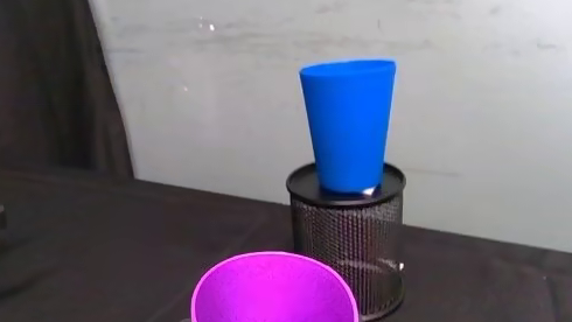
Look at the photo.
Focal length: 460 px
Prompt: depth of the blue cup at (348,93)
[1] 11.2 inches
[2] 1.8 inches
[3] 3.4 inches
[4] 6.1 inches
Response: [1]

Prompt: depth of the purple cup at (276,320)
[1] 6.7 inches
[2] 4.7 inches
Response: [1]

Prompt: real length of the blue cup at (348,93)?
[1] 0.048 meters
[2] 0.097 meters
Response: [2]

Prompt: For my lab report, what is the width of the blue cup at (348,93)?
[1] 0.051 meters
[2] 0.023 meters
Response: [1]

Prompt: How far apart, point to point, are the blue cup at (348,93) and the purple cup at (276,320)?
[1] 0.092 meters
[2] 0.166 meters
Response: [2]

